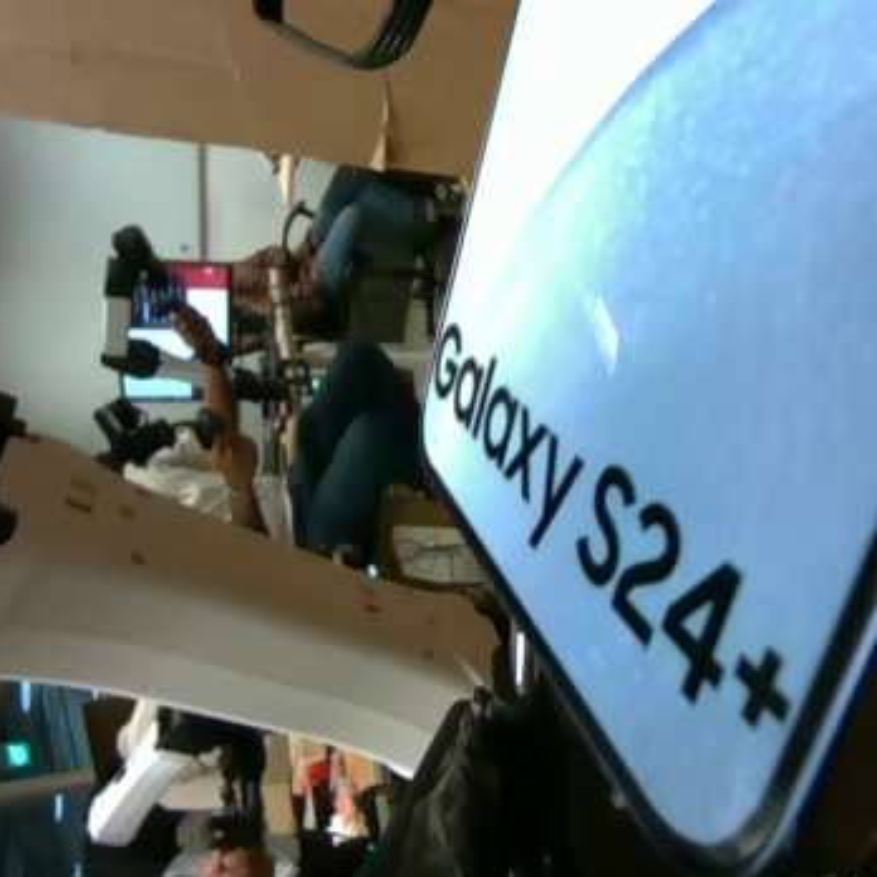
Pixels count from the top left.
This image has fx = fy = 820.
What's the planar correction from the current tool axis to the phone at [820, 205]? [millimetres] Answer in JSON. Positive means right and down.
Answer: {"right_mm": 15, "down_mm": -65}
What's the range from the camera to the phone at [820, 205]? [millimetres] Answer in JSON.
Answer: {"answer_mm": 42}
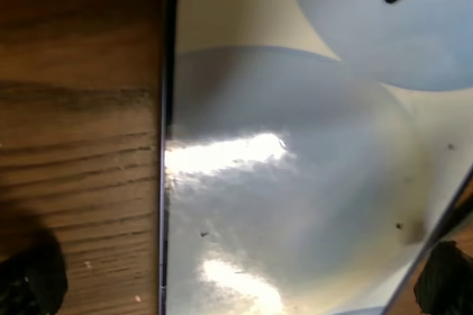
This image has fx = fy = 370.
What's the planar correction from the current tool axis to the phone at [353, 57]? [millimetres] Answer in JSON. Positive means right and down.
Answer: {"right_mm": 24, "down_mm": -56}
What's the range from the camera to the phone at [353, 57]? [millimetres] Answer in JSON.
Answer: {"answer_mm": 66}
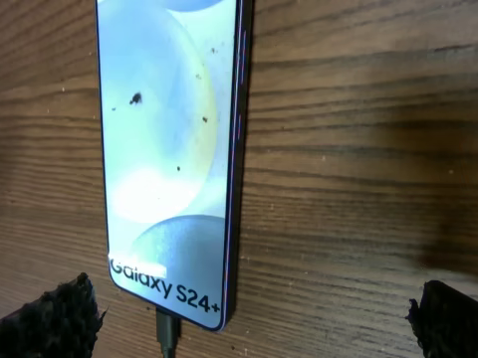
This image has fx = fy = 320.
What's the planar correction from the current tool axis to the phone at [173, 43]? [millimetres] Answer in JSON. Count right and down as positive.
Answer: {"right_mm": -36, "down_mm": -67}
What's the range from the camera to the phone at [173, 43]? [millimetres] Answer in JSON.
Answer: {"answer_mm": 125}
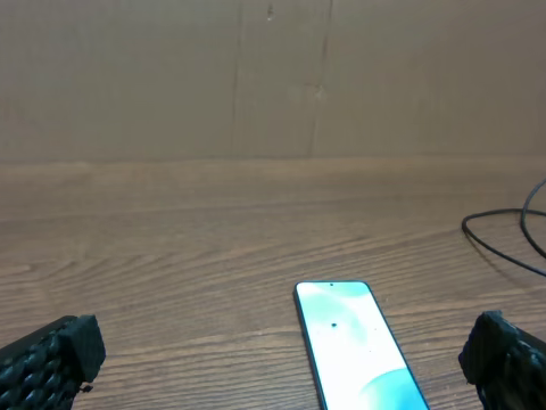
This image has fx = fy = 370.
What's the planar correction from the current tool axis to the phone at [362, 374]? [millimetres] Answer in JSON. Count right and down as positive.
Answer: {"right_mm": 71, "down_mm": 164}
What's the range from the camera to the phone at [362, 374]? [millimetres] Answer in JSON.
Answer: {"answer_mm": 278}
